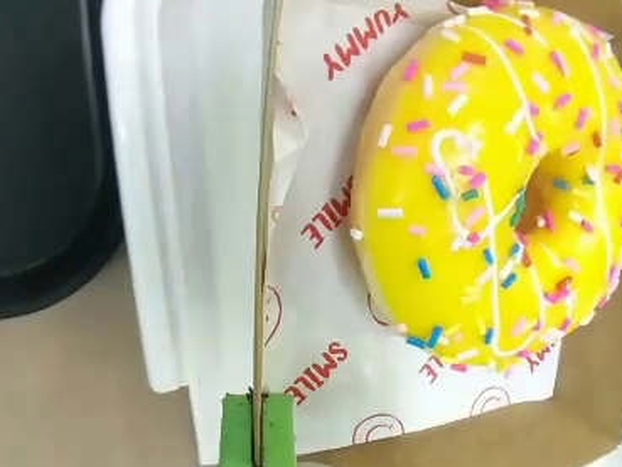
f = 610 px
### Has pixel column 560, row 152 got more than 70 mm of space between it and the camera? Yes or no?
yes

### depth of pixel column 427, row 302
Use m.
~0.120 m

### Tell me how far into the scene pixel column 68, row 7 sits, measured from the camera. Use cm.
~20.3 cm

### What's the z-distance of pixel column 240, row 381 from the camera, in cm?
~25.8 cm

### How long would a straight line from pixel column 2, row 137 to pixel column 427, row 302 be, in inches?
~6.8 in

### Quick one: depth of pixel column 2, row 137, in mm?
~207 mm

